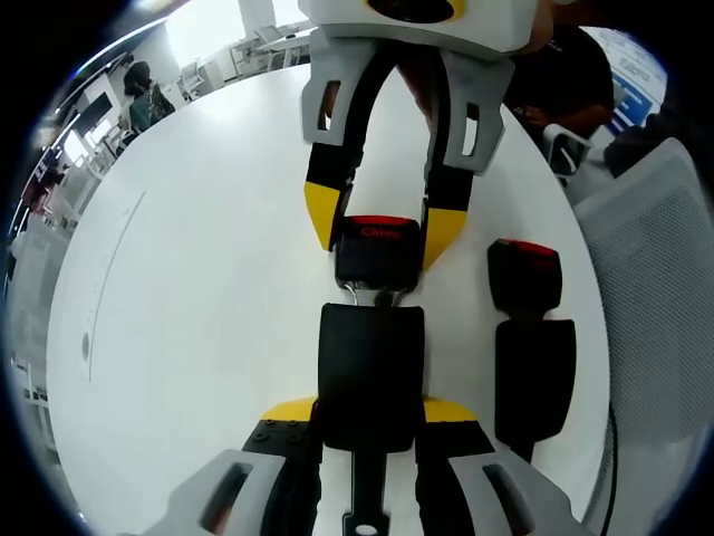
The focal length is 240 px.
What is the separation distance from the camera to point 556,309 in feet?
0.452

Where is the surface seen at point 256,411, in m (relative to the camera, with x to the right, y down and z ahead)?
(-0.071, 0.078, 0.121)

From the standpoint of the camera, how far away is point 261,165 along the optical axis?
0.201 m

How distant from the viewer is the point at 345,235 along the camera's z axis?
0.135 m

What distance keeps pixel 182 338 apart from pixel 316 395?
117 millimetres

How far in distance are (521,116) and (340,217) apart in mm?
882

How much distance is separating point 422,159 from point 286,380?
212 mm

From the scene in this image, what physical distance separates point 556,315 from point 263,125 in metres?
0.379

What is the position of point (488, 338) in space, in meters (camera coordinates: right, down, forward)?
(0.076, 0.033, 0.134)

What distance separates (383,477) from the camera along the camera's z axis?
0.300ft

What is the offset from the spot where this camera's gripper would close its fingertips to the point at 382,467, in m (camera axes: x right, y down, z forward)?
(0.003, 0.031, -0.023)

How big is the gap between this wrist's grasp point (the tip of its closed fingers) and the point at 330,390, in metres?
0.028

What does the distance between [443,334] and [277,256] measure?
12.4cm

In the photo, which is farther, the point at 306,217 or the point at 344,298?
the point at 306,217

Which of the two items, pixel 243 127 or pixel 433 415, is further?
pixel 243 127

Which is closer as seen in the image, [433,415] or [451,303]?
[433,415]

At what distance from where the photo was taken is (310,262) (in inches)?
6.18

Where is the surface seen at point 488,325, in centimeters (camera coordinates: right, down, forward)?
(7.7, 2.5, 13.7)

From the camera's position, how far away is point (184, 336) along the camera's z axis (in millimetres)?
139

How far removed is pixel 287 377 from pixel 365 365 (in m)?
0.058

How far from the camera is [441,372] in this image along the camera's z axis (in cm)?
12.8

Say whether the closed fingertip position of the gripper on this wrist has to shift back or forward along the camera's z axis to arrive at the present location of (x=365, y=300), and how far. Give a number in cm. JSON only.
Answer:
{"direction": "forward", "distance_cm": 2.0}

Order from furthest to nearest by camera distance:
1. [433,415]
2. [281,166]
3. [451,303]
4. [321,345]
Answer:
1. [281,166]
2. [451,303]
3. [321,345]
4. [433,415]

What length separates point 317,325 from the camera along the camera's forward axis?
14.1 centimetres

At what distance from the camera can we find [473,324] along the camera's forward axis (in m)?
0.138

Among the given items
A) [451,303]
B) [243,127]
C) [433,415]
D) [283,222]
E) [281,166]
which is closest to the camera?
[433,415]

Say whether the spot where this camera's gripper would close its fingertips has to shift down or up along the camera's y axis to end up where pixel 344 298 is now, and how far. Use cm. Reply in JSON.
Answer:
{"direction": "up", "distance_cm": 5.1}
